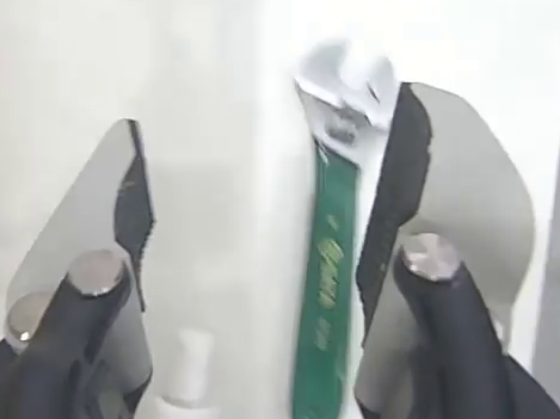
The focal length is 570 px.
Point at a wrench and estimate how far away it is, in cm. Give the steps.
Location: (349, 91)
Edges: (342, 408), (346, 41)
Apparent size = sqrt((346 - 342)^2 + (408 - 41)^2) = 367 px
Actual size: about 14.0 cm
Distance from the camera = focal length * actual size / apparent size = 570 * 14.0 / 367 = 21.7 cm
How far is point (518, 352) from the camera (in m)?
0.20
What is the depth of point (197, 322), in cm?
23.5
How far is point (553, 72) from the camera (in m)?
0.21
